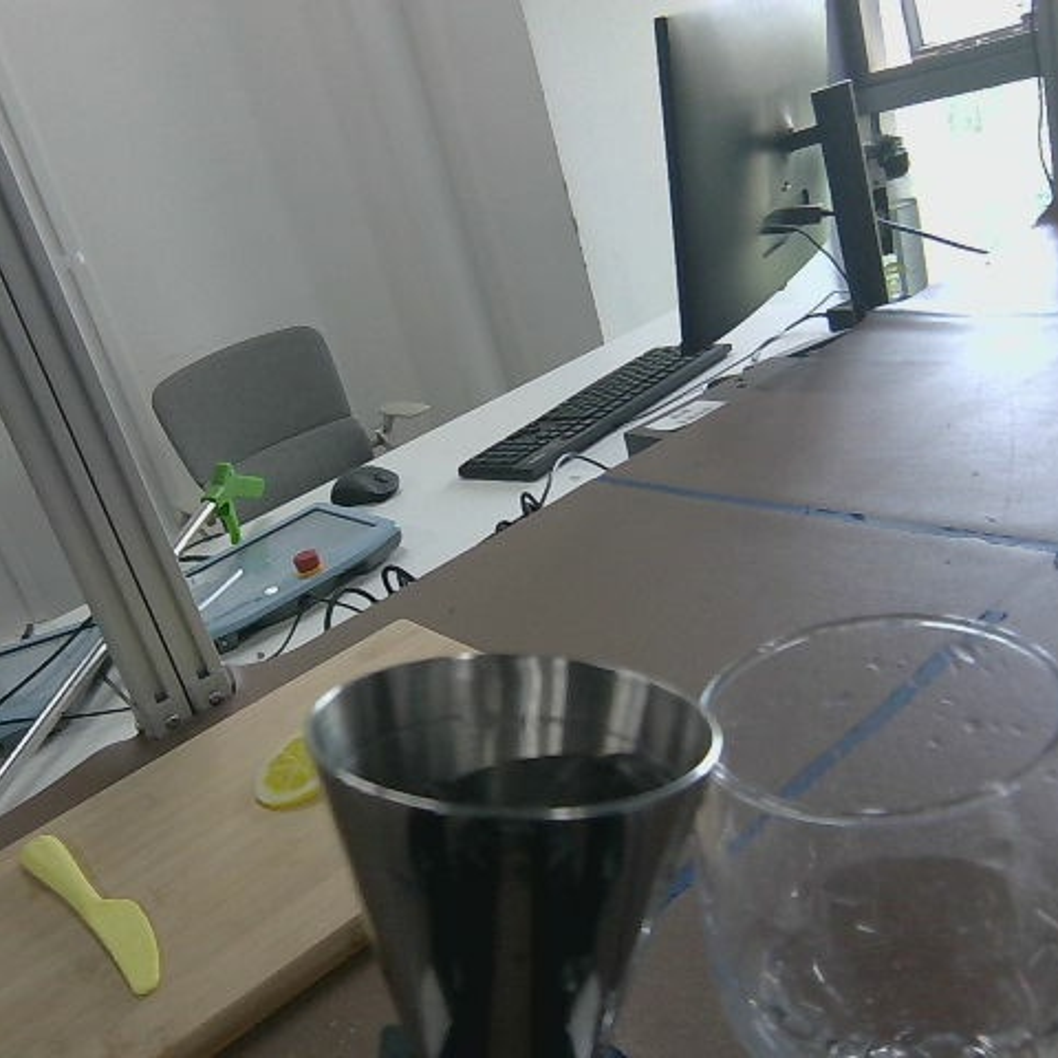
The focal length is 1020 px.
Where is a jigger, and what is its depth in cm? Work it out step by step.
Pixel: (510, 884)
Opposite edges: (344, 855), (679, 855)
Span in the image = 679 − 344 = 335 px
Physical span ≈ 5.5 cm
Distance from the camera = focal length × physical span ÷ span in the image = 1020 × 5.5 ÷ 335 = 16.7 cm
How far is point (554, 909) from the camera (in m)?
0.16
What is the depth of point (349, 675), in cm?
66.9
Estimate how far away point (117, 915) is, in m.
0.51
